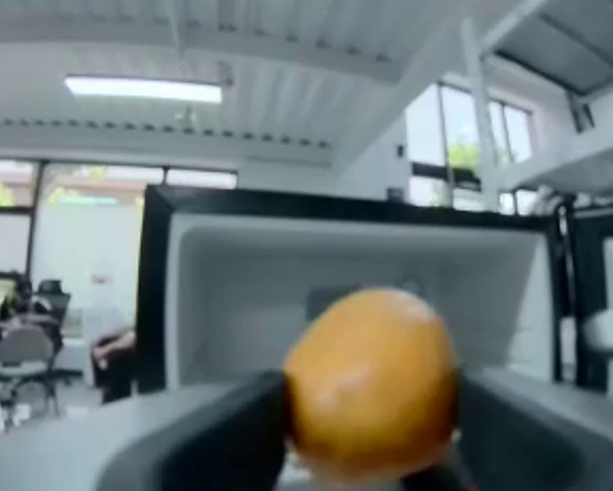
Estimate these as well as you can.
Prompt: What's the distance from my viewpoint to the spot at (609, 258), in cm? No need to be exact.
Response: approx. 23 cm

Prompt: is the camera less than 50 cm away from the spot at (503, 302)
Return a boolean.
Response: true

Prompt: The spot at (494, 37) further away than the spot at (471, 426)? Return a boolean.
Response: true

Prompt: Which one's nearer, the spot at (394, 483) or the spot at (420, 415)?
Response: the spot at (420, 415)

Prompt: Looking at this photo, what's the depth of the spot at (220, 362), in cm? No need to be exact.
Response: approx. 40 cm

Prompt: Any idea how far the spot at (471, 426) is from the spot at (503, 302), in cm? No need to be exact.
Response: approx. 32 cm

